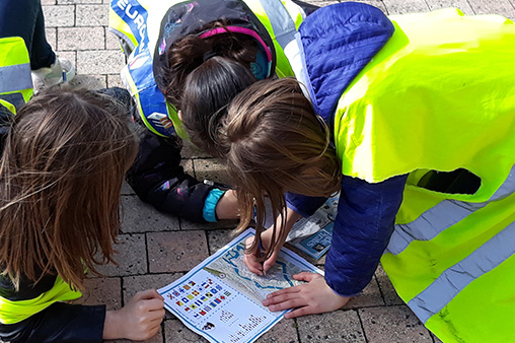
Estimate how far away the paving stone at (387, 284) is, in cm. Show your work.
Opposite edges: (380, 265), (405, 305)
Real size ≈ 15.0 cm
Size in the image = √((405 - 380)² + (305 - 265)²) = 47 px
Focal length ≈ 710 px
Distance = focal length × real size / size in the image = 710 × 15.0 / 47 = 226.6 cm
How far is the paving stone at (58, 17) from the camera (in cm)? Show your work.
Opposite edges: (43, 16), (74, 16)
Real size ≈ 14.1 cm
Size in the image = 74 - 43 = 31 px
Distance = focal length × real size / size in the image = 710 × 14.1 / 31 = 322.9 cm
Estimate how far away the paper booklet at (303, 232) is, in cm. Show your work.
Opposite edges: (264, 225), (332, 225)
Real size ≈ 23.2 cm
Size in the image = 332 - 264 = 68 px
Distance = focal length × real size / size in the image = 710 × 23.2 / 68 = 242.2 cm
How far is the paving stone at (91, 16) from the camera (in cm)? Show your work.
Opposite edges: (75, 15), (107, 16)
Real size ≈ 15.2 cm
Size in the image = √((107 - 75)² + (16 - 15)²) = 32 px
Distance = focal length × real size / size in the image = 710 × 15.2 / 32 = 337.2 cm
